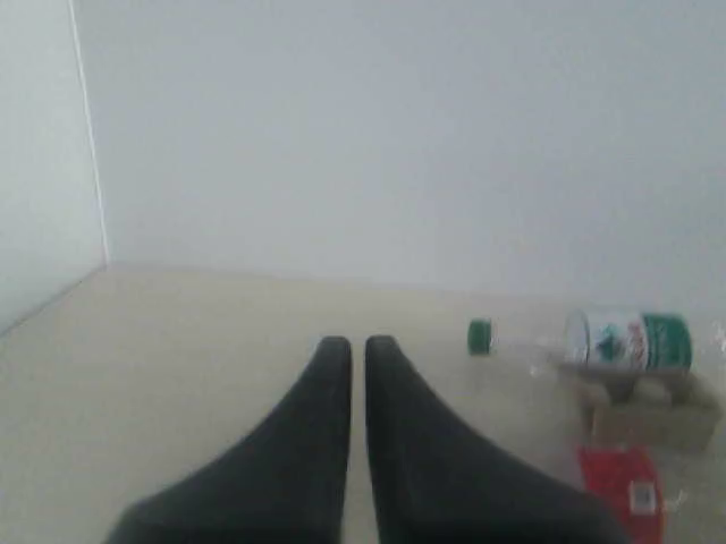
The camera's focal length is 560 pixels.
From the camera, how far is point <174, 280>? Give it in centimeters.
70.6 cm.
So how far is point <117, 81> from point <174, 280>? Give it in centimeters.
That's roughly 24.9 cm.
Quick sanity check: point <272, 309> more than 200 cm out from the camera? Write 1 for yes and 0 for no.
0
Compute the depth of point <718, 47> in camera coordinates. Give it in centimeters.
56.3 cm or so.
